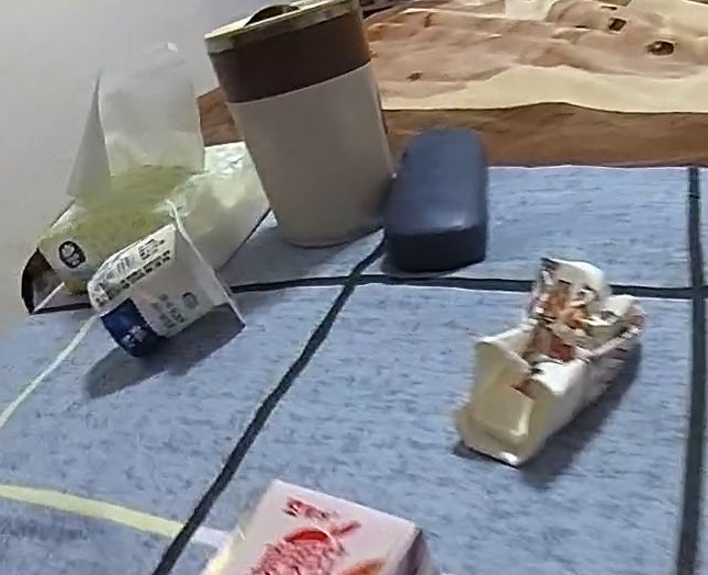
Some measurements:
Tell me whether the spot at pixel column 613, row 474 is closer to the camera than the spot at pixel column 487, row 125. Yes or no?
Answer: Yes
Is the spot at pixel column 316, row 154 more remote from the camera than the spot at pixel column 46, row 275? Yes or no?
Answer: No
What's the camera's distance to the spot at pixel column 100, row 459?
Answer: 26.7 centimeters
